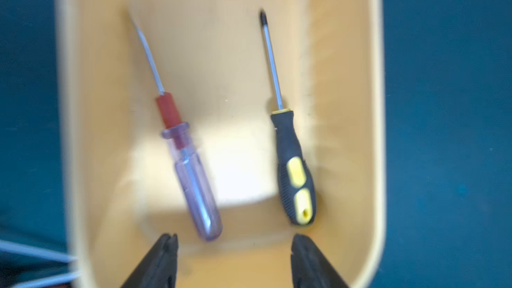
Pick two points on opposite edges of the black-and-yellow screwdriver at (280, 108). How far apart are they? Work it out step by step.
True size ~ 15.9 cm
Edge pixels: (262, 10), (303, 225)
Size in the image = sqrt((303 - 262)**2 + (225 - 10)**2) = 219 px
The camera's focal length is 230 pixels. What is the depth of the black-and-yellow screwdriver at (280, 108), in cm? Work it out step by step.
Depth = focal length * true size / size in the image = 230 * 15.9 / 219 = 16.7 cm
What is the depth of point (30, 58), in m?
0.164
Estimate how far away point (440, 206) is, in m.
0.214
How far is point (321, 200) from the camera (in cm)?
18.4
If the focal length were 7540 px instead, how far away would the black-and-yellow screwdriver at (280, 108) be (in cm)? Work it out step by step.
Depth = focal length * true size / size in the image = 7540 * 15.9 / 219 = 547.4 cm
